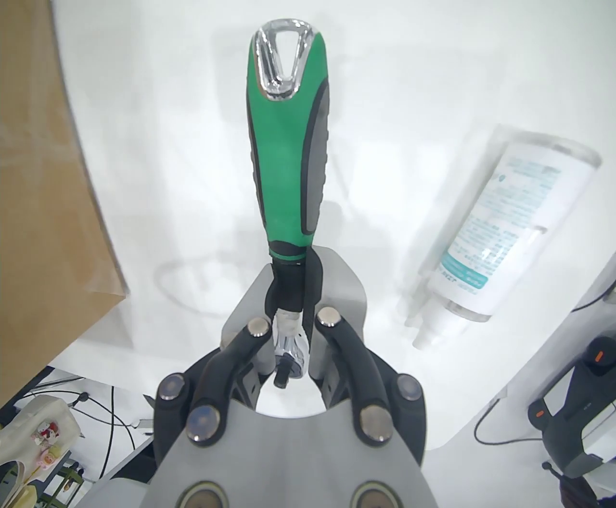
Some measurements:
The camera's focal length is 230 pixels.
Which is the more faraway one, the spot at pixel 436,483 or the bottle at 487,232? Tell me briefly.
That's the spot at pixel 436,483.
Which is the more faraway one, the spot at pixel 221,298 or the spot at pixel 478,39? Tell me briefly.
That's the spot at pixel 221,298.
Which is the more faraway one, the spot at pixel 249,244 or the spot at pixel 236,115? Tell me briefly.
That's the spot at pixel 249,244.
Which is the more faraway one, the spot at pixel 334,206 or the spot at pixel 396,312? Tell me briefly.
That's the spot at pixel 396,312.
